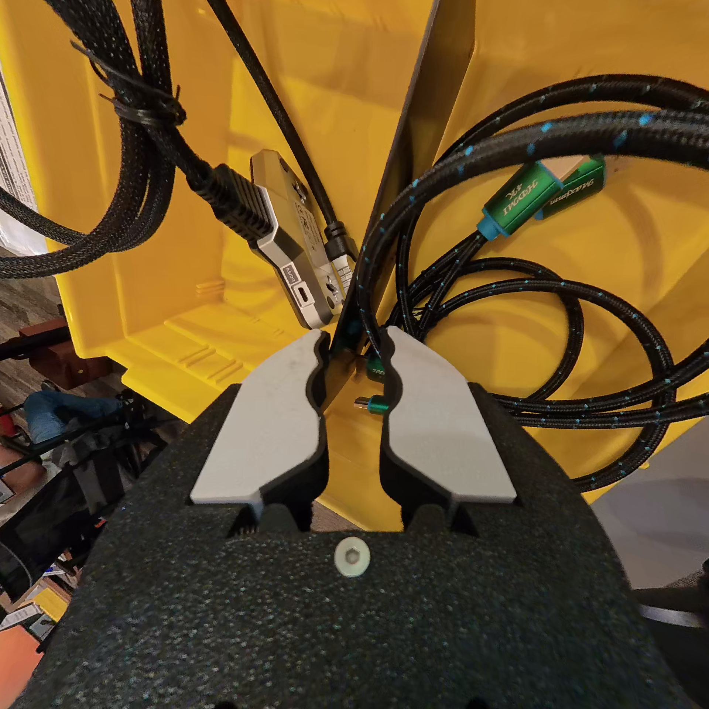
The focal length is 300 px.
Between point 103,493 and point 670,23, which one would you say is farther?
point 103,493

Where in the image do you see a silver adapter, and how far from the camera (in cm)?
(291,253), 14.0 cm

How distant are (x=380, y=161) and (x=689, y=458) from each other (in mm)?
244

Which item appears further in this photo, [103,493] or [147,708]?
[103,493]

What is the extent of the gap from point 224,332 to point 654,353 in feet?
0.789

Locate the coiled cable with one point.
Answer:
(575, 319)

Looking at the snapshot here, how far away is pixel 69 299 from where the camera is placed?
15.8cm

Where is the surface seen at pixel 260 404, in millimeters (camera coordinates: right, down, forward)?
(-27, 15, 86)

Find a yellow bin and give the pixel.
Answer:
[161, 307]

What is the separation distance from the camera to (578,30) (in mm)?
119

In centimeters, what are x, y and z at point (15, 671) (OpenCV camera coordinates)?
(-341.8, 319.1, 299.8)

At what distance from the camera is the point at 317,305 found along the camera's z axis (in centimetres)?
14.7

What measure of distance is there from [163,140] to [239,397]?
0.077 metres

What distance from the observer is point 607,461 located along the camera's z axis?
0.138 m

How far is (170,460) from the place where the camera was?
0.070m

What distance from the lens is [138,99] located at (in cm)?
7.8

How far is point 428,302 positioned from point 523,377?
78 mm

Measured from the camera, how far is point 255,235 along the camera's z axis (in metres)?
0.128

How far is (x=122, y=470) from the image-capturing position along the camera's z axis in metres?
1.619

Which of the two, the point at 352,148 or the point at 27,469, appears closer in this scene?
the point at 352,148

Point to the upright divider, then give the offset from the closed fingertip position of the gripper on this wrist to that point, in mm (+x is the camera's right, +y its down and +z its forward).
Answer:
(406, 140), offset (18, -61, -45)
